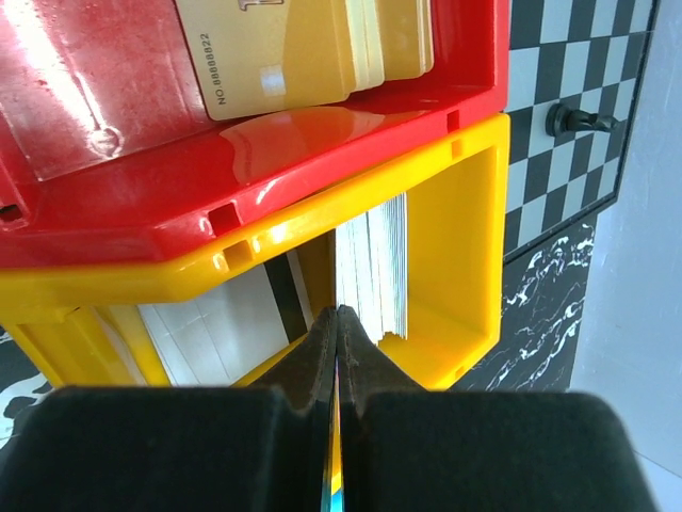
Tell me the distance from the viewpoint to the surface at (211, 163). roughly 12.6 cm
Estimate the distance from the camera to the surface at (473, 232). roughly 19.8 cm
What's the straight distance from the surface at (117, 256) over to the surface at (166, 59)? roughly 8.7 cm
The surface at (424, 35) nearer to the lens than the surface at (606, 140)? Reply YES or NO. YES
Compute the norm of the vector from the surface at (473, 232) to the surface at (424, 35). roughly 8.8 cm
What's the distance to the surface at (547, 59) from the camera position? roughly 27.7 cm
